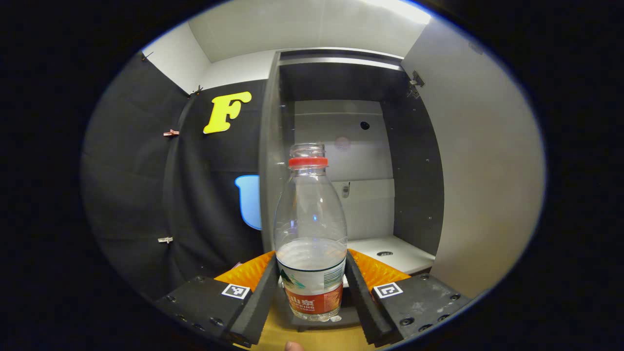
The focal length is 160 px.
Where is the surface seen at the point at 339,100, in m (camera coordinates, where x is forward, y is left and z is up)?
(0.599, -0.105, 0.380)

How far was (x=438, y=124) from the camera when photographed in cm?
25.3

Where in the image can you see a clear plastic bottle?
(310, 214)

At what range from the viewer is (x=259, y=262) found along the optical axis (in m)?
0.107

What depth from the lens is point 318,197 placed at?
0.110 m

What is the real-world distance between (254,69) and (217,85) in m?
0.313

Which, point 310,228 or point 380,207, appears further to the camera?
point 380,207

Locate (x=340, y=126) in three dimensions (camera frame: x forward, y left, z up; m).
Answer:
(0.585, -0.097, 0.229)

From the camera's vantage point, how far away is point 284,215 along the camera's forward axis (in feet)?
0.362

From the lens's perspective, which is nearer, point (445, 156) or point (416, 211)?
point (445, 156)

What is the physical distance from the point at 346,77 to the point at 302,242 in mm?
526

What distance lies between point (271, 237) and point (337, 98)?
0.625 metres

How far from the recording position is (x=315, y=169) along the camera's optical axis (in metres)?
0.117

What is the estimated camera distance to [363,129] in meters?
0.586

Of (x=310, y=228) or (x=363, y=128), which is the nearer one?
(x=310, y=228)

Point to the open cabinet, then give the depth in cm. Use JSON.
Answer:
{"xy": [341, 146], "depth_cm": 57.5}

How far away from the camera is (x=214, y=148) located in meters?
0.734

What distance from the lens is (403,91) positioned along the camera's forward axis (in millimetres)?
373

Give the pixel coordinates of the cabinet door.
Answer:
[482,170]

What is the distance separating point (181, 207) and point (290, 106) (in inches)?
34.17
